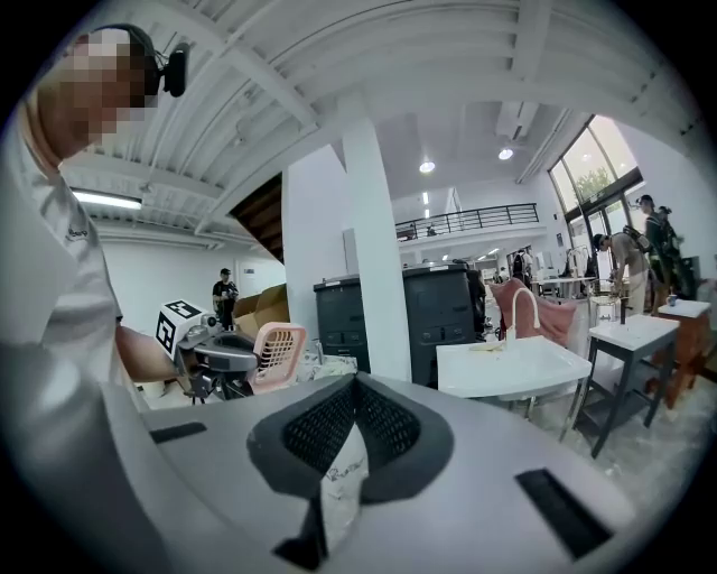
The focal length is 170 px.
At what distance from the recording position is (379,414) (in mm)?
71

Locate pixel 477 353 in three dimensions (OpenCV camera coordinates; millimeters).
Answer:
(689, 371, 824)

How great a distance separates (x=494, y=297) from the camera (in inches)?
52.86

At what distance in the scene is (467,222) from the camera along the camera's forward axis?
5.42m

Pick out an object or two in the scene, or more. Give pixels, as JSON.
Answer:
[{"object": "sink", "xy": [510, 364]}, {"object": "thin clear plastic packet", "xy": [343, 477]}]

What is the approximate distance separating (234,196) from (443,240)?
243.49 inches

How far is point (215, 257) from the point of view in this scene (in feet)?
9.96

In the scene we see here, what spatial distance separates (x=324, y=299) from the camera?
1.44m

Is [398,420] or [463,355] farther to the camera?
[463,355]

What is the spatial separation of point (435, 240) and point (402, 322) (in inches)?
231.29

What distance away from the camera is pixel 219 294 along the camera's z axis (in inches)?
100.02

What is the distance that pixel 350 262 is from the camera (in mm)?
2525

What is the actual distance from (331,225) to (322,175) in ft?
2.54

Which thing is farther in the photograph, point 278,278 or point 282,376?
point 278,278

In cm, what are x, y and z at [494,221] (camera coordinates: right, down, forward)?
(489.6, -244.7, 487.5)

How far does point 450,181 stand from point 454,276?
599.0 centimetres

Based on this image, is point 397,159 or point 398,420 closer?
point 398,420

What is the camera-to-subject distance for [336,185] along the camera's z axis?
99.29 inches
